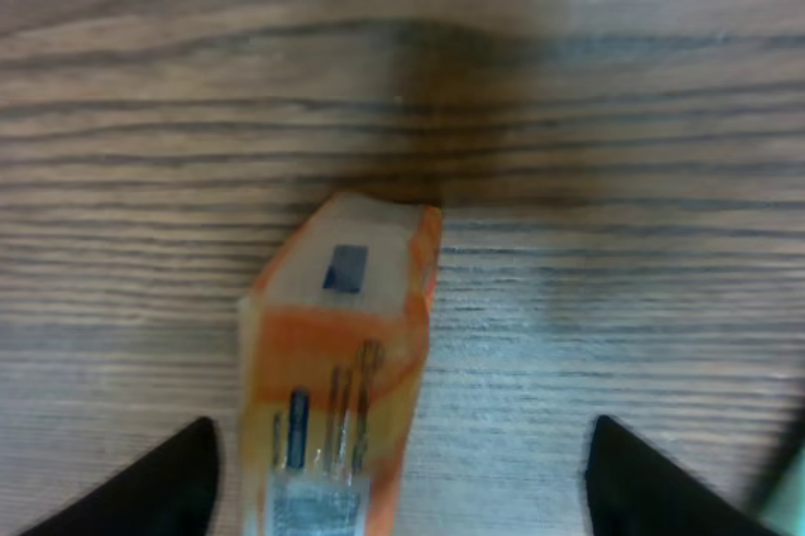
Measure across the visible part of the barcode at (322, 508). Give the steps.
Real size ≈ 1.4 cm
Edges: (269, 506), (365, 510)
Size in the image = √((365 - 269)² + (510 - 506)²) = 96 px
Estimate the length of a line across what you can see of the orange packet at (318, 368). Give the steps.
Real size ≈ 2.4 cm
Edges: (242, 360), (419, 380)
Size in the image = √((419 - 242)² + (380 - 360)²) = 178 px
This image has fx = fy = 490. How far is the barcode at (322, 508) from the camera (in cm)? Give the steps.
Depth = focal length × real size / size in the image = 490 × 1.4 / 96 = 7.1 cm
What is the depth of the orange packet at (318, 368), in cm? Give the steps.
Depth = focal length × real size / size in the image = 490 × 2.4 / 178 = 6.6 cm
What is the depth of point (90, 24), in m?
0.102
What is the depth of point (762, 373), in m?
0.110
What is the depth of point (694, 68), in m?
0.087
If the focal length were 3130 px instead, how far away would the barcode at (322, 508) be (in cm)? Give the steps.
Depth = focal length × real size / size in the image = 3130 × 1.4 / 96 = 45.6 cm
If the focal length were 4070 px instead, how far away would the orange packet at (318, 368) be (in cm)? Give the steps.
Depth = focal length × real size / size in the image = 4070 × 2.4 / 178 = 54.9 cm
